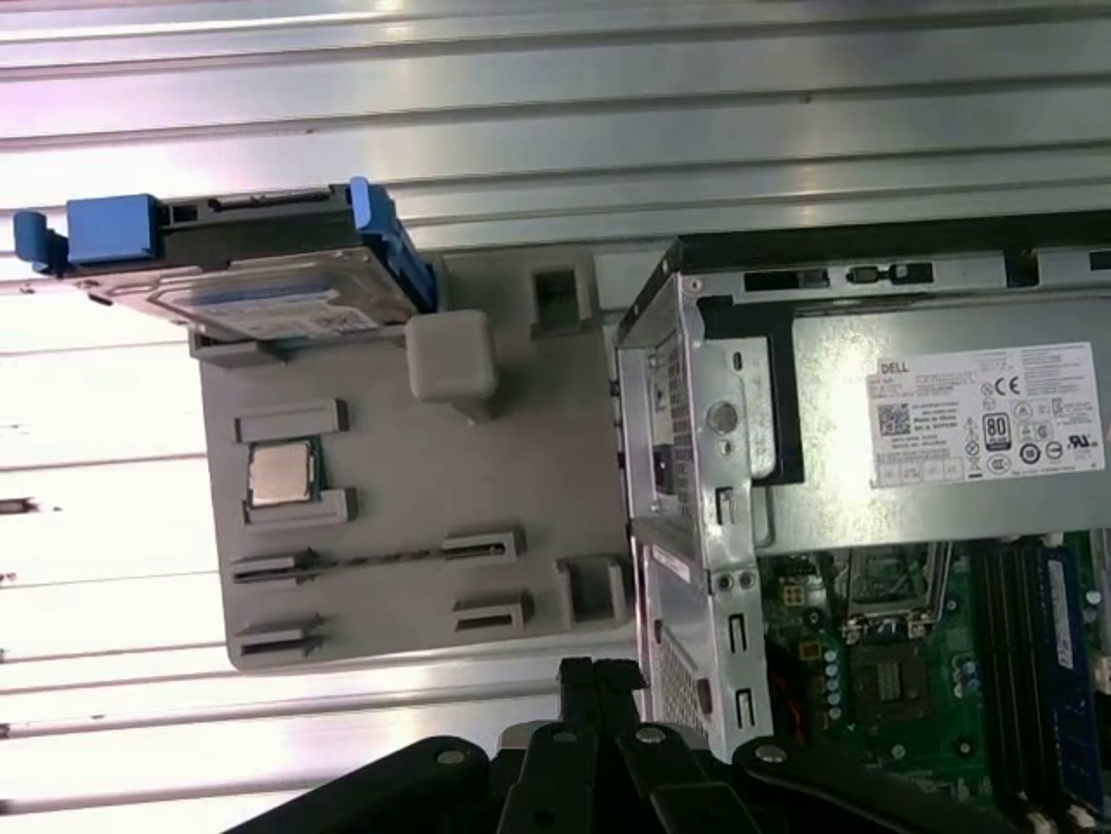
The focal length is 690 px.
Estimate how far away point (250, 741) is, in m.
0.368
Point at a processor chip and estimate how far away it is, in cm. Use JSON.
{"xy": [282, 475], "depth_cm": 35.7}
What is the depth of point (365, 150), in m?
0.382
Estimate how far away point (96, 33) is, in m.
0.382
